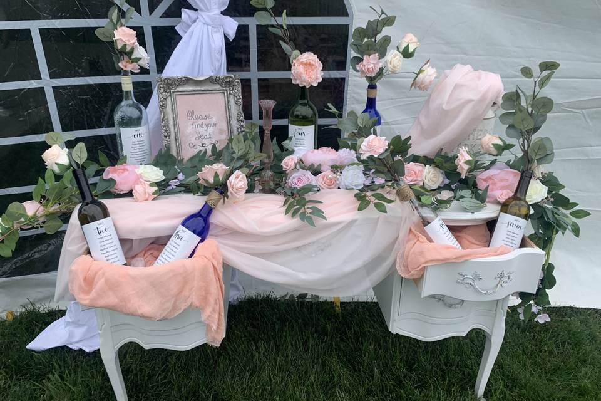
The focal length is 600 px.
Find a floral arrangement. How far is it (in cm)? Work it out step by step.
Pixel: (380, 55)
Edge pixels: (352, 31), (432, 82)
Apparent span = sqrt((432 - 352)^2 + (82 - 31)^2) = 95 px
Real span ≈ 30.4 cm
Distance from the camera = focal length * real span / apparent span = 600 * 30.4 / 95 = 192.0 cm
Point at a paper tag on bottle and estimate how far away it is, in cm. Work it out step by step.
Pixel: (103, 241)
Edge pixels: (91, 222), (118, 264)
Apparent span = sqrt((118 - 91)^2 + (264 - 222)^2) = 50 px
Real span ≈ 13.7 cm
Distance from the camera = focal length * real span / apparent span = 600 * 13.7 / 50 = 164.4 cm
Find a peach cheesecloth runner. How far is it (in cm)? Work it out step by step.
Pixel: (156, 286)
Edge pixels: (69, 279), (223, 292)
Apparent span = sqrt((223 - 69)^2 + (292 - 279)^2) = 155 px
Real span ≈ 42.4 cm
Distance from the camera = focal length * real span / apparent span = 600 * 42.4 / 155 = 164.1 cm
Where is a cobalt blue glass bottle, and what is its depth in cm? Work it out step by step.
Pixel: (190, 231)
Edge pixels: (163, 264), (222, 191)
Apparent span = sqrt((222 - 163)^2 + (264 - 191)^2) = 94 px
Real span ≈ 26.8 cm
Distance from the camera = focal length * real span / apparent span = 600 * 26.8 / 94 = 171.1 cm
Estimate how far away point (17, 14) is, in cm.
213.4
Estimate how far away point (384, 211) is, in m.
1.741
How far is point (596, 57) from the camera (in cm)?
234.9
